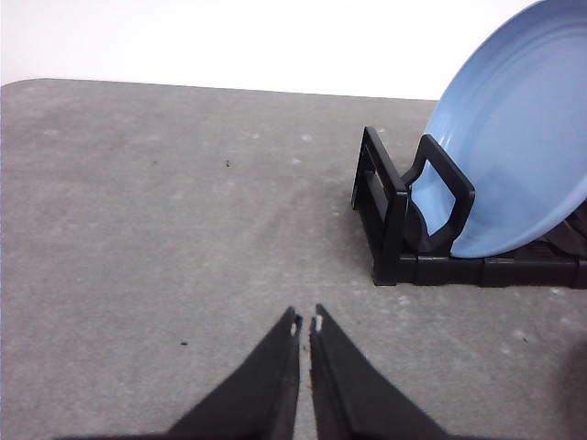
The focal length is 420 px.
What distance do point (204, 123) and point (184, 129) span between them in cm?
3.3

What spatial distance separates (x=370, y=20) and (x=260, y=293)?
0.516 meters

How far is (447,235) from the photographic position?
0.305m

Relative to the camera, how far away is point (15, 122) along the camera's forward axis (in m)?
0.517

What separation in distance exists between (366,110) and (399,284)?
412 mm

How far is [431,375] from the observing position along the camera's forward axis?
247 mm

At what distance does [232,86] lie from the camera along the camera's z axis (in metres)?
0.692

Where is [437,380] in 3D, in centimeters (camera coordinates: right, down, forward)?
(7.7, 9.4, 24.4)

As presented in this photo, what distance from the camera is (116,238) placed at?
0.335 meters

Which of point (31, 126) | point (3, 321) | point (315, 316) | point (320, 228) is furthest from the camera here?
point (31, 126)

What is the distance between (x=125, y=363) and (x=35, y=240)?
0.153 meters

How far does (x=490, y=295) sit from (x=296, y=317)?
24.3 centimetres

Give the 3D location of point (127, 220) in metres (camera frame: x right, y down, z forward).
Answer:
(-0.152, 0.001, 0.358)

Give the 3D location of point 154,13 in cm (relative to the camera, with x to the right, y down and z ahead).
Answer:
(-22.6, -31.0, 62.9)

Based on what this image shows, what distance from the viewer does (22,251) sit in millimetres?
313

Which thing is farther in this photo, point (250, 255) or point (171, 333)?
point (250, 255)

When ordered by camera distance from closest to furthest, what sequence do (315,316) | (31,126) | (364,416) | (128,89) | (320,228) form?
(364,416) → (315,316) → (320,228) → (31,126) → (128,89)

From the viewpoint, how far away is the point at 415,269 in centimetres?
30.9

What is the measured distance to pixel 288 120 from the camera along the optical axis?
0.595m

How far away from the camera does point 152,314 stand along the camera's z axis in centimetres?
27.0

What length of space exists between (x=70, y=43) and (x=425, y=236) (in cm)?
63.1

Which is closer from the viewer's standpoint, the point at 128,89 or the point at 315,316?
the point at 315,316

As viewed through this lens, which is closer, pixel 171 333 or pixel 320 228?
pixel 171 333
